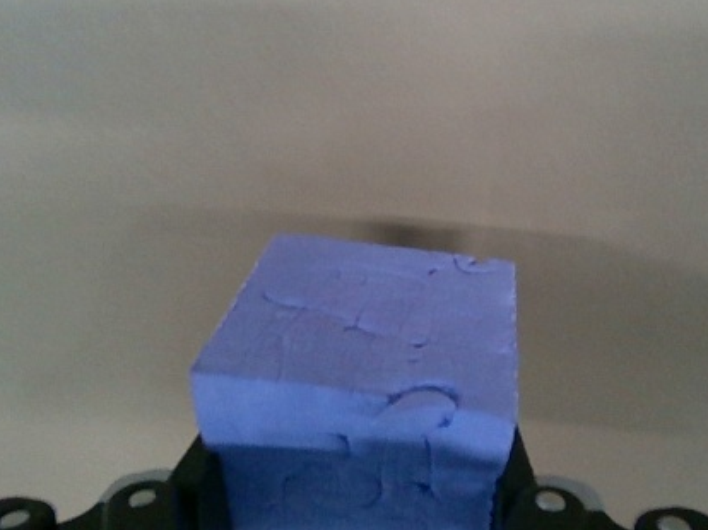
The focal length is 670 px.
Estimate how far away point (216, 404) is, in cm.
12.2
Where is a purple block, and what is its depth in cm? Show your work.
Position in the image: (356, 373)
Endpoints: (196, 404), (510, 444)
Apparent size = √((510 - 196)² + (444 - 404)²) = 317 px
Real size ≈ 5.8 cm
Distance = focal length × real size / apparent size = 670 × 5.8 / 317 = 12.3 cm
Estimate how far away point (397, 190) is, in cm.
19.7
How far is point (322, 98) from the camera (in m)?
0.187
